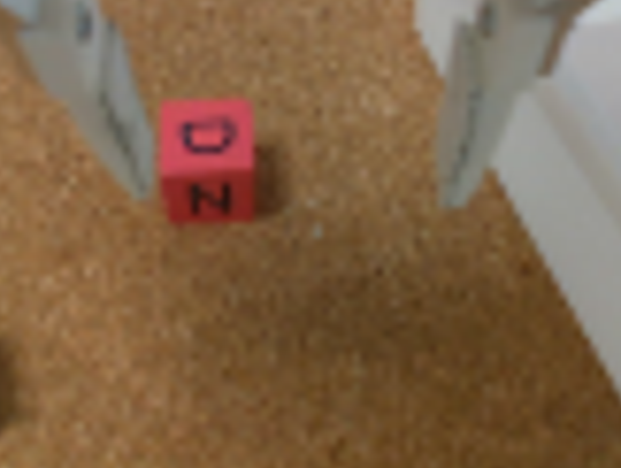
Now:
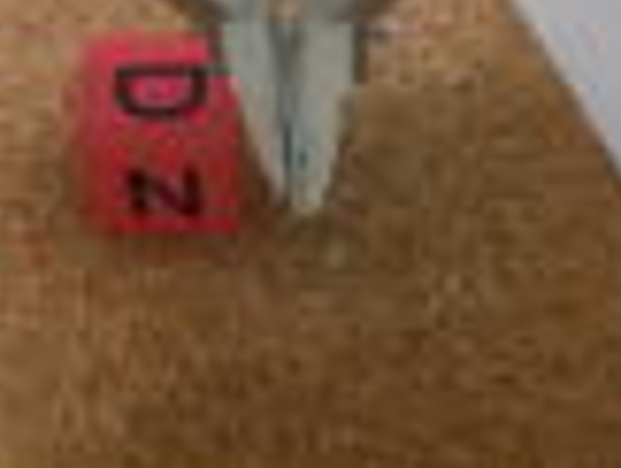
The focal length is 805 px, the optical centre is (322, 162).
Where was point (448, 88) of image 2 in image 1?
[387, 120]
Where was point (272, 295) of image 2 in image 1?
[277, 257]
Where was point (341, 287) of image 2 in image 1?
[319, 251]
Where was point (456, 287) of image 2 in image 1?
[390, 249]
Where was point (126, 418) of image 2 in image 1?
[195, 330]
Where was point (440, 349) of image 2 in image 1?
[380, 285]
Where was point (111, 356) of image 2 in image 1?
[182, 296]
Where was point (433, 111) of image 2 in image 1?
[376, 136]
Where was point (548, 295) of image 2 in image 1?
[446, 251]
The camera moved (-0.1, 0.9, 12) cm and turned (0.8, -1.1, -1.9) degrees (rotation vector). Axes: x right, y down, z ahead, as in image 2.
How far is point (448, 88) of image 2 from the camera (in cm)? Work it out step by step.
Match in image 1: (387, 120)
Lens distortion: small
Without the rotation = (387, 120) rotated by (-0.8, 1.1, 1.9) degrees = (404, 134)
Parallax in y = 134 - 88 = 46 px
Pixels from centre = 134 - 162 = -28 px
Depth = (focal length * move down - pixels from centre * move ahead) / parallax = (805 * 0.9 - (-28) * 12) / 46 = (724.5 - (-336)) / 46 = 1060.5 / 46 = 23.1 cm
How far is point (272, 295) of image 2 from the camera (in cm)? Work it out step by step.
Match in image 1: (277, 257)
Lens distortion: small
Without the rotation = (277, 257) rotated by (-0.8, 1.1, 1.9) degrees = (289, 267)
Parallax in y = 267 - 295 = -28 px
Pixels from centre = 267 - 162 = 105 px
Depth = (focal length * move down - pixels from centre * move ahead) / parallax = (805 * 0.9 - 105 * 12) / (-28) = (724.5 - 1260) / (-28) = -535.5 / (-28) = 19.1 cm
